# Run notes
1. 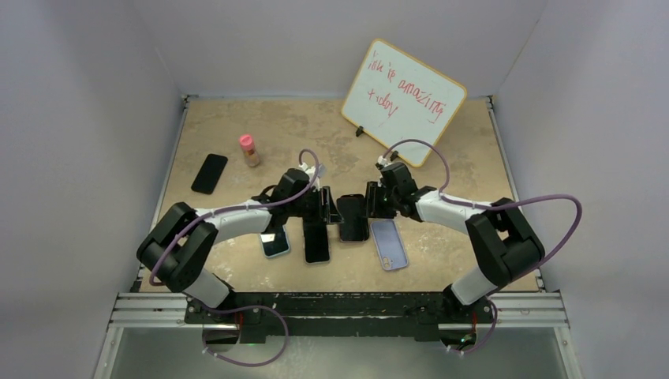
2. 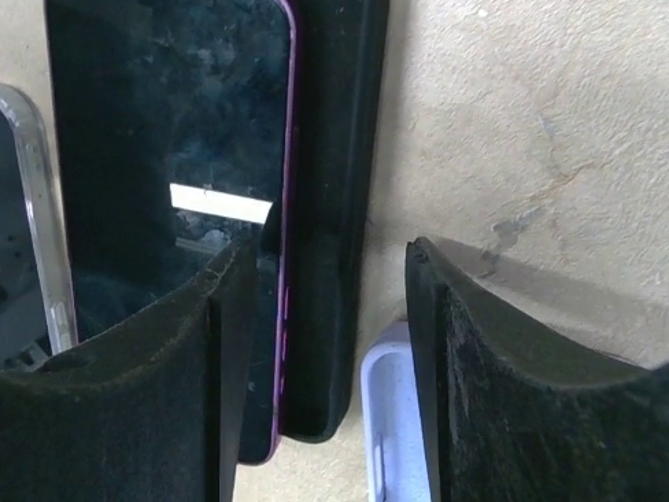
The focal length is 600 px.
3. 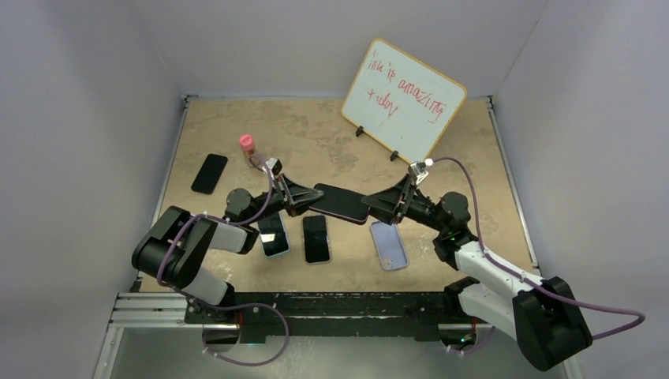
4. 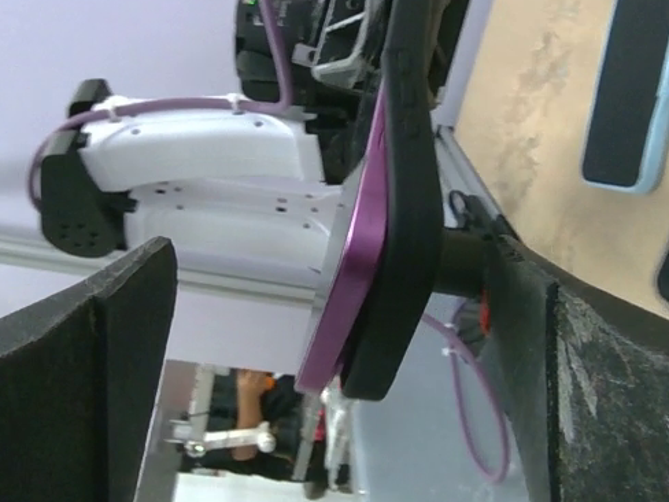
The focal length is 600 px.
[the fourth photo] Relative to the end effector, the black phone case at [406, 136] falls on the right.
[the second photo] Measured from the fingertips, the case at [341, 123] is 3.1 cm away.
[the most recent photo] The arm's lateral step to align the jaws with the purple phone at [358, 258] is 0.6 cm to the right.
